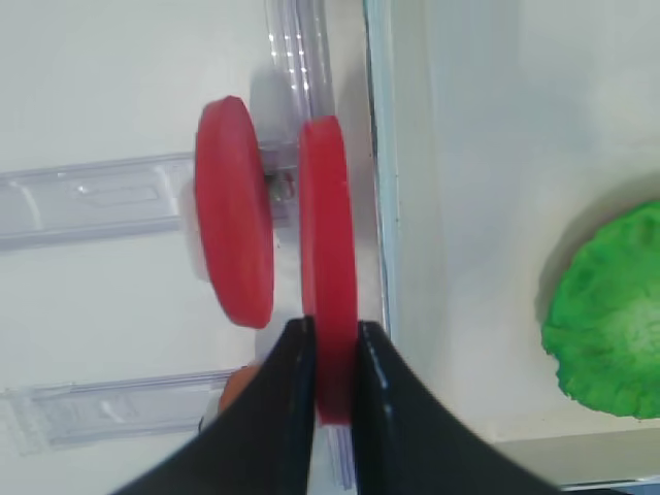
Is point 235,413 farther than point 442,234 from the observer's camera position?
No

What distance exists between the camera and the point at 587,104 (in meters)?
0.209

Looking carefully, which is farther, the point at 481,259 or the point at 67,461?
the point at 67,461

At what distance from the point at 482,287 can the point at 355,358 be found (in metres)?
0.156

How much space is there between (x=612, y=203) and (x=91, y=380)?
26.7cm

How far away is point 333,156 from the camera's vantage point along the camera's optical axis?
0.108m

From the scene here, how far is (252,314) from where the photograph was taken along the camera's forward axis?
0.159m

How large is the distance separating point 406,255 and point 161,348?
5.18 inches

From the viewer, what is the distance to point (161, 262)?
238 millimetres

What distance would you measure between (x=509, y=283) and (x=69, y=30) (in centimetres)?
21.9

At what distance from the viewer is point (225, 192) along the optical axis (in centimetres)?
14.3

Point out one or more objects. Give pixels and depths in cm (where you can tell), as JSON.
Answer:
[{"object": "clear rack", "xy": [94, 197]}, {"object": "tray", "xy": [376, 206], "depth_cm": 22.7}]

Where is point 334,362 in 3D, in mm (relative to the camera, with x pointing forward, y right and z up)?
(103, 1, -28)

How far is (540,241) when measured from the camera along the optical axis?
23.4 centimetres

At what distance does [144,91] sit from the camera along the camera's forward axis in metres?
0.208

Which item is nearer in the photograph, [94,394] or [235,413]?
[235,413]

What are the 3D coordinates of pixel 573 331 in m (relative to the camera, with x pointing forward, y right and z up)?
(0.225, 0.107, -0.047)

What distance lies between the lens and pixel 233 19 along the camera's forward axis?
19.7cm
